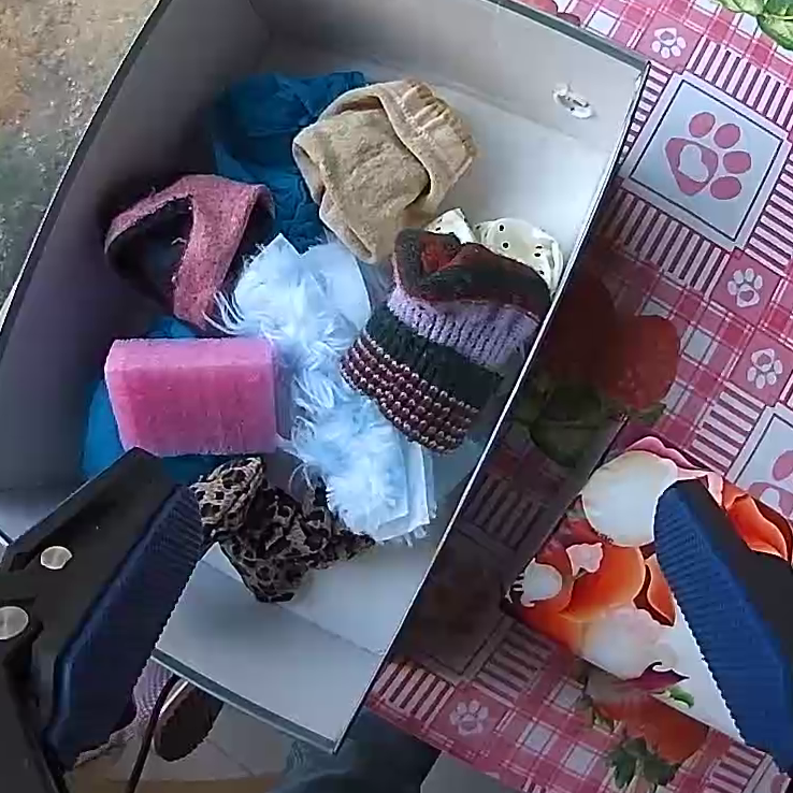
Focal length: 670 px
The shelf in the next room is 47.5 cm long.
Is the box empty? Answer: No, it holds several items.
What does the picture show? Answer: A gripper with blue-lined jaws is over an open box of fabric items and a pink block, on a tablecloth with paw prints and strawberries.
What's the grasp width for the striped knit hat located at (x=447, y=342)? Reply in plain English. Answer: Edge to edge, the striped knit hat located at (x=447, y=342) spans 5.0 centimetres.
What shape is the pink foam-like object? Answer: It is a rectangular block.
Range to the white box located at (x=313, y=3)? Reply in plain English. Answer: The white box located at (x=313, y=3) is at a depth of 29.5 centimetres.
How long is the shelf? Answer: 47.5 cm
